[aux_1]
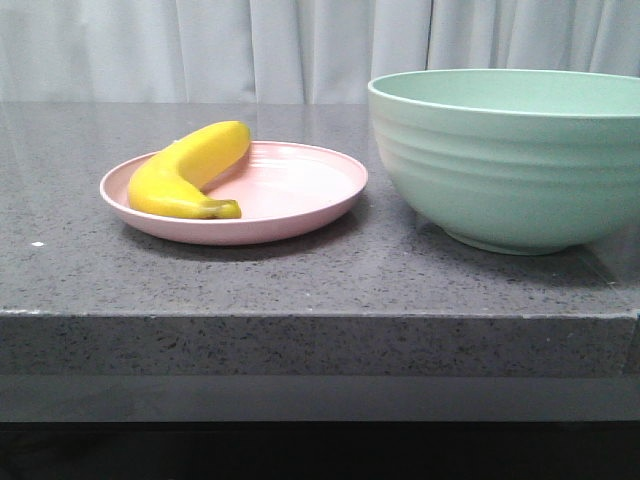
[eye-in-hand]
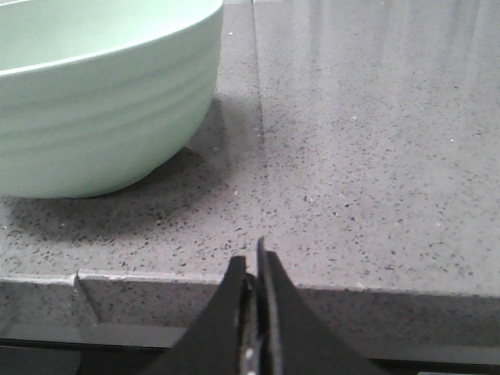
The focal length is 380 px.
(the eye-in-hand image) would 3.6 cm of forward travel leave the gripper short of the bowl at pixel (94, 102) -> yes
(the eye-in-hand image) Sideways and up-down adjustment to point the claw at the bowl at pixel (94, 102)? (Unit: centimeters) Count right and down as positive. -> (-6.8, -4.3)
